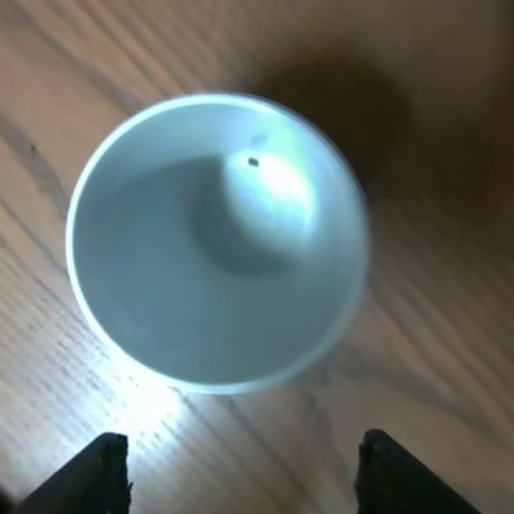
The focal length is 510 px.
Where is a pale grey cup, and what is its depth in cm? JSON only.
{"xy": [219, 231], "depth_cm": 21.1}
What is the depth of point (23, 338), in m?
0.238
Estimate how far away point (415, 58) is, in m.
0.186
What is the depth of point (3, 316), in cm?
23.8
